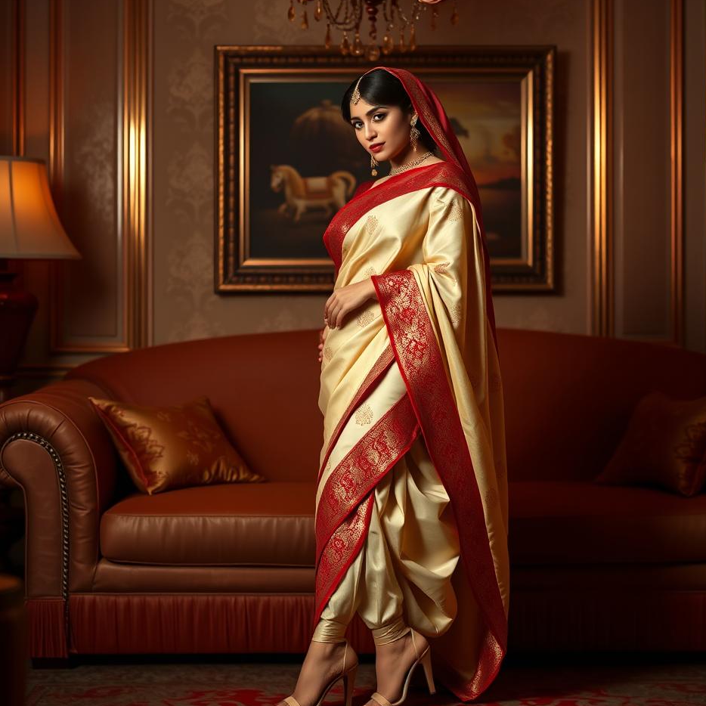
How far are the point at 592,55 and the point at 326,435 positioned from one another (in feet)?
7.88

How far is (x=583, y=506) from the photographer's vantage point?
311 cm

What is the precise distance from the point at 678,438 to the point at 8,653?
2557mm

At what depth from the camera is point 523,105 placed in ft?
13.7

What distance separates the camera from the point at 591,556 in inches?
120

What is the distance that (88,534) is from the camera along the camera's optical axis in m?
3.04

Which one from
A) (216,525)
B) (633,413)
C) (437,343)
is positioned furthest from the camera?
(633,413)

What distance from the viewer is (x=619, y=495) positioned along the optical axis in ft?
10.7

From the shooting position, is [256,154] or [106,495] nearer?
[106,495]

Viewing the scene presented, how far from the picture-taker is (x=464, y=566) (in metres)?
2.58

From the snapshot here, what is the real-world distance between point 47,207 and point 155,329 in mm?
682

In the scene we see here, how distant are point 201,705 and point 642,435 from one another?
172cm

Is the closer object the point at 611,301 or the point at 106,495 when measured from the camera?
the point at 106,495

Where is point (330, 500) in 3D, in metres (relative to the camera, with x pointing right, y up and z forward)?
(-0.06, -0.37, 2.51)

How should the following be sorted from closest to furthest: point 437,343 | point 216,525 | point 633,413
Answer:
point 437,343, point 216,525, point 633,413

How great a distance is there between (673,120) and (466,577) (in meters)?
2.44

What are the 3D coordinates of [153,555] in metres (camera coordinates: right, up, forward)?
(-0.59, -0.61, 3.03)

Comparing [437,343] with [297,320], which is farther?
[297,320]

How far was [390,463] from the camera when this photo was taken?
246 cm

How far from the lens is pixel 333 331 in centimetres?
265

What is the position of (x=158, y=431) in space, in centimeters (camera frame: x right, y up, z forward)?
(-65, -26, 338)

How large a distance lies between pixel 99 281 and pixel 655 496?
2.40m

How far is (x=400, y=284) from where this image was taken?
2.52m
